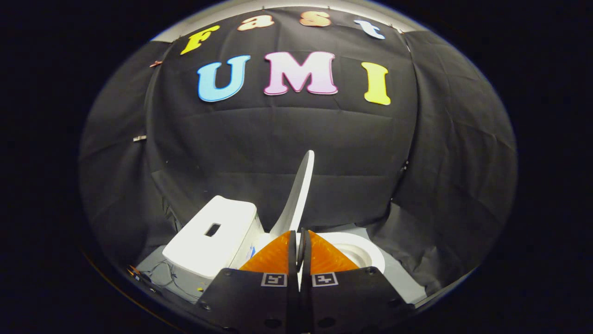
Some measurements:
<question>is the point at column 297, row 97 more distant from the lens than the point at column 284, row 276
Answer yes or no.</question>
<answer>Yes</answer>
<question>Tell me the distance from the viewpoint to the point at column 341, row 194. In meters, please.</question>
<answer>Somewhere near 0.876 m.</answer>
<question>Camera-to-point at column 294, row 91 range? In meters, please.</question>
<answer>The point at column 294, row 91 sits about 0.625 m away.</answer>
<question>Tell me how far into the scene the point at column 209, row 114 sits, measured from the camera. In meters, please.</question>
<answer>Its depth is about 0.655 m.</answer>
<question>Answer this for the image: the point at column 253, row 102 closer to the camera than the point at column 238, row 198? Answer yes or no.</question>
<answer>Yes</answer>
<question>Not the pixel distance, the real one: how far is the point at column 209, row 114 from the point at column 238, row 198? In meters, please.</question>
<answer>It comes to 0.605 m.</answer>
